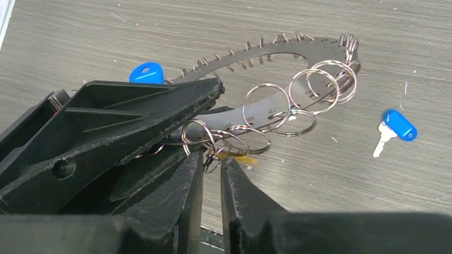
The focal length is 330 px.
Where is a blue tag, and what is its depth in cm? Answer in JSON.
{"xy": [394, 120], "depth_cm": 42.8}
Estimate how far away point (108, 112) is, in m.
0.162
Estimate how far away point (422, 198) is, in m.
0.414
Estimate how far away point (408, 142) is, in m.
0.426
